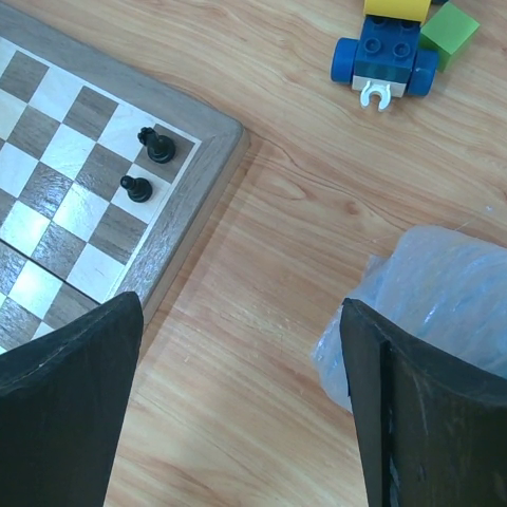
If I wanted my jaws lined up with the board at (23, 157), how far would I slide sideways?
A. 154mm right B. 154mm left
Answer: B
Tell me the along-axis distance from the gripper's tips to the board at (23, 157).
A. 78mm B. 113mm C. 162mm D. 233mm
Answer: C
